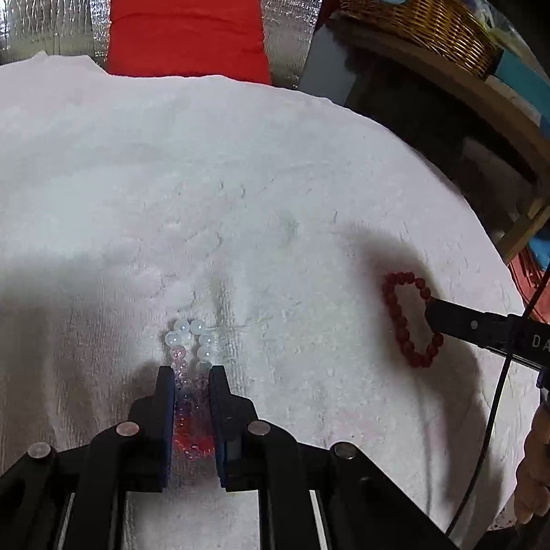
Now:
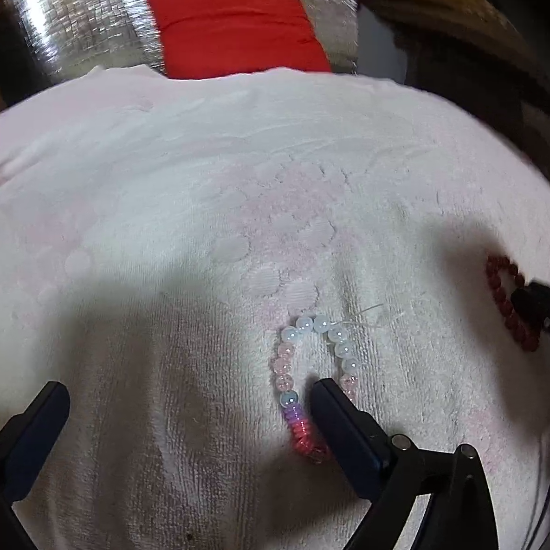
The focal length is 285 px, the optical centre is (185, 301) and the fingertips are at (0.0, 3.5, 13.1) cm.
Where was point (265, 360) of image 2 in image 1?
[142, 354]
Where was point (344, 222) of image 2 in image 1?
[230, 234]
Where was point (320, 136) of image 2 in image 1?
[230, 150]
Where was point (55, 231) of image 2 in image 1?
out of view
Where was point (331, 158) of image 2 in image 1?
[233, 173]
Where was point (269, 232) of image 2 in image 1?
[159, 239]
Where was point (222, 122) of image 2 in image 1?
[142, 127]
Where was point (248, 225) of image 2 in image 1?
[141, 231]
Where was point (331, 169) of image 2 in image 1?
[231, 183]
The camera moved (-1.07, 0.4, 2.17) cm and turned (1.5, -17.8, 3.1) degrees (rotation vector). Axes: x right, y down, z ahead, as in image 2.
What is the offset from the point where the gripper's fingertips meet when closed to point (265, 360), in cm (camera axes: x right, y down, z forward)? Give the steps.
In image 1: (142, 354)
Lens distortion: too large to triangulate
Depth by eye ≈ 11.4 cm
Right of the camera ≈ 3.3 cm
Down from the camera ≈ 2.5 cm
From the fingertips = (right, down, depth) - fingertips = (3.3, 2.5, 11.4) - (0.0, 3.5, 13.1) = (3.3, -1.0, -1.7) cm
Would closing now pinch that exact spot? maybe
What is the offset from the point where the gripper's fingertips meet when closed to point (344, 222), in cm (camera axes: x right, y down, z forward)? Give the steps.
In image 1: (230, 234)
Lens distortion: too large to triangulate
Depth by eye ≈ 14.1 cm
Right of the camera ≈ 9.1 cm
Down from the camera ≈ -4.5 cm
From the fingertips = (right, down, depth) - fingertips = (9.1, -4.5, 14.1) - (0.0, 3.5, 13.1) = (9.1, -8.0, 1.0) cm
Would closing now pinch that exact spot? no
